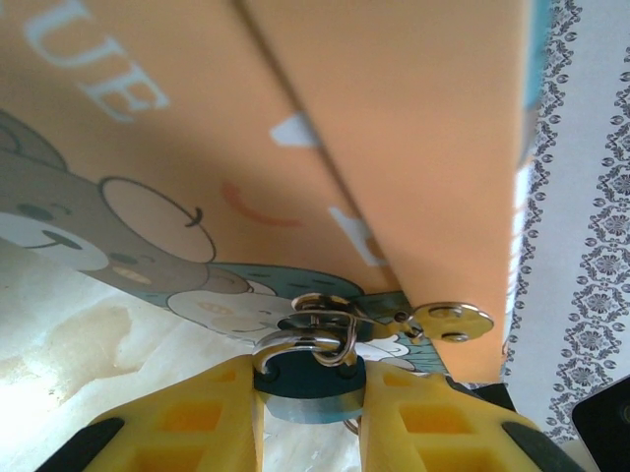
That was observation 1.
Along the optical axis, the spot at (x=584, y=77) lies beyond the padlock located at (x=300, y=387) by 48.6 centimetres.
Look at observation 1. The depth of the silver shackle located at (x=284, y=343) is 7.6 centimetres.
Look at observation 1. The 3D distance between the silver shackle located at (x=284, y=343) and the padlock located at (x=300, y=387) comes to 1.2 centimetres.
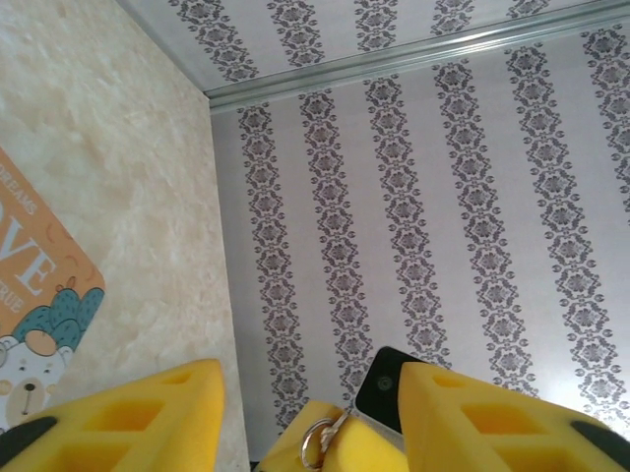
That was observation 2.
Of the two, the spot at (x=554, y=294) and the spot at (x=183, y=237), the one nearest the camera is the spot at (x=183, y=237).
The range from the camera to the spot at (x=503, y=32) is 72.0 centimetres.
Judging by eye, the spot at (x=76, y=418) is 6.4 centimetres from the camera.
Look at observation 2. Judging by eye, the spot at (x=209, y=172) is 70.4 centimetres from the camera.
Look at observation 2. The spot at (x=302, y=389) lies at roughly 72.9 centimetres from the camera.
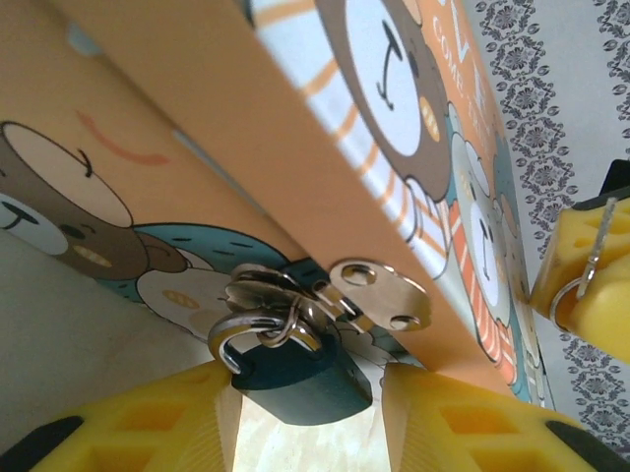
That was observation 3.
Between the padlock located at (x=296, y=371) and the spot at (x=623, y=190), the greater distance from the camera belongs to the spot at (x=623, y=190).
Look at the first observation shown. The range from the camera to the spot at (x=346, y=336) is 7.6 centimetres.
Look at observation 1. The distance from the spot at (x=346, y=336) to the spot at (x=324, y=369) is 1.2 centimetres.
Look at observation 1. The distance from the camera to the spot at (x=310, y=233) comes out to 5.5 centimetres.
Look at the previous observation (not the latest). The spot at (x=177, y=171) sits 58.2 centimetres from the camera.
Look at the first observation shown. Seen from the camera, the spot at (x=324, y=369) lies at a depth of 8.3 centimetres.
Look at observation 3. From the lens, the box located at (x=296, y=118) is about 3.7 centimetres away.
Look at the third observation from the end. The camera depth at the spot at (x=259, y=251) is 6.1 centimetres.
